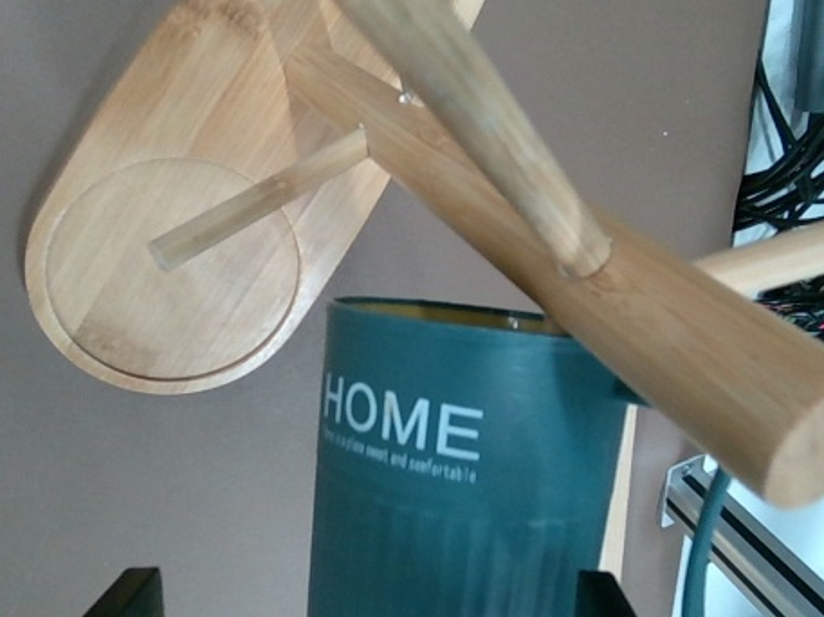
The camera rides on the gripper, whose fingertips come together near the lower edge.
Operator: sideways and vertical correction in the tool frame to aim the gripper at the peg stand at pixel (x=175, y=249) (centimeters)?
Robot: 5.8 to the left and 8.7 up
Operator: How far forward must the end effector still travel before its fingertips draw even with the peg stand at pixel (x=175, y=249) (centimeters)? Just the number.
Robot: 4.3
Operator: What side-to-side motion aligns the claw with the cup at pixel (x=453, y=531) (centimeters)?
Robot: 1.9 to the right
